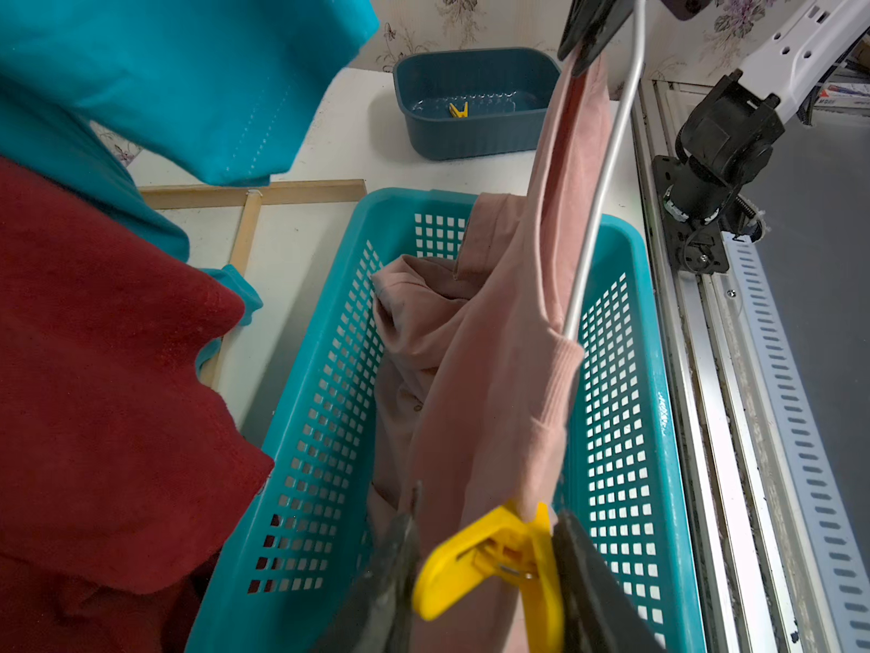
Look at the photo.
- How far do I need to slide sideways to line up with the yellow clothespin at (502, 547)? Answer in a sentence.
- The lateral offset of the yellow clothespin at (502, 547) from the gripper fingertips is 4 millimetres right.
- Left or right: where is the basket at (295, 552) relative to the jaws? Answer in a sentence.
- To line up with the basket at (295, 552), the gripper must shift left.
- What's the forward offset of the basket at (295, 552) from the fingertips along the tool axis? Answer in a sentence.
- The along-axis distance from the fingertips to the basket at (295, 552) works out to 90 millimetres.
